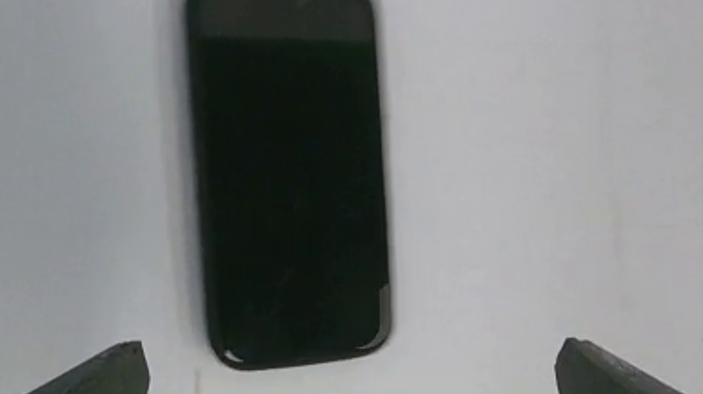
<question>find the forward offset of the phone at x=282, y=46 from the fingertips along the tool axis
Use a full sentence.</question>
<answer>Measured along the approach axis, the fingertips are short of the phone at x=282, y=46 by 15.6 centimeters.</answer>
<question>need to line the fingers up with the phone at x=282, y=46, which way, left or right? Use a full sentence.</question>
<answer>Aligning the TCP with the phone at x=282, y=46 requires a shift to the left.</answer>
